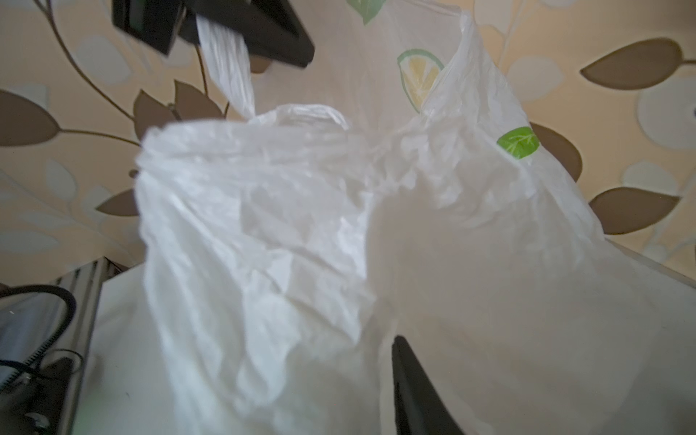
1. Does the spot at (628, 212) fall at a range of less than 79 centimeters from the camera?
Yes.
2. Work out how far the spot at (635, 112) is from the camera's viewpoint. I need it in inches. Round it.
12 inches.
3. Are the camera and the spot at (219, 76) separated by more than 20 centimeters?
No.
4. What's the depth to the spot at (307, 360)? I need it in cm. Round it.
8 centimeters.
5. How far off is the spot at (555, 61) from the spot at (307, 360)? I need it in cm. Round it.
47 centimeters.
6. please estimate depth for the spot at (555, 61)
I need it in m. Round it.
0.34 meters.
